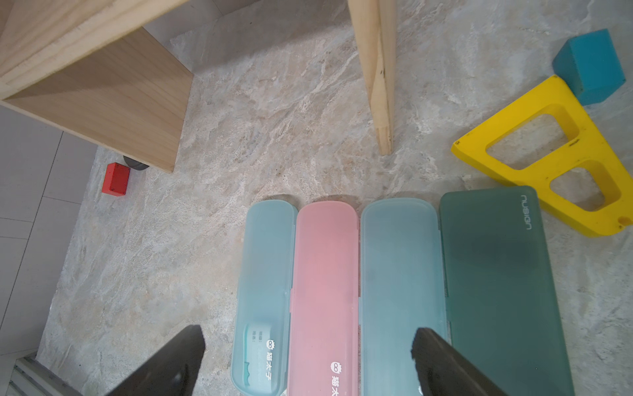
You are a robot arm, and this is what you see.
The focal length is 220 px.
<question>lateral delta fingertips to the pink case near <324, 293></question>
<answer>Right: 1.8 centimeters</answer>
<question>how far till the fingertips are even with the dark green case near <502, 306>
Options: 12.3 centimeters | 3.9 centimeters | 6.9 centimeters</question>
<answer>6.9 centimeters</answer>
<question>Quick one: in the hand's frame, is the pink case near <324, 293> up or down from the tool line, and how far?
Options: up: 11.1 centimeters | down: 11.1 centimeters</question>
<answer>down: 11.1 centimeters</answer>
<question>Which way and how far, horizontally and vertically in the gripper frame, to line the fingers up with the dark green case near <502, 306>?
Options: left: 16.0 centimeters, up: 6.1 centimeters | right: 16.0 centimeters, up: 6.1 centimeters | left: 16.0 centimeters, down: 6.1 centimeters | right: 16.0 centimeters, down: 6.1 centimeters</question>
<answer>right: 16.0 centimeters, down: 6.1 centimeters</answer>
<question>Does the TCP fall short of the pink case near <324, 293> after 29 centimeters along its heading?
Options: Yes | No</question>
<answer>No</answer>
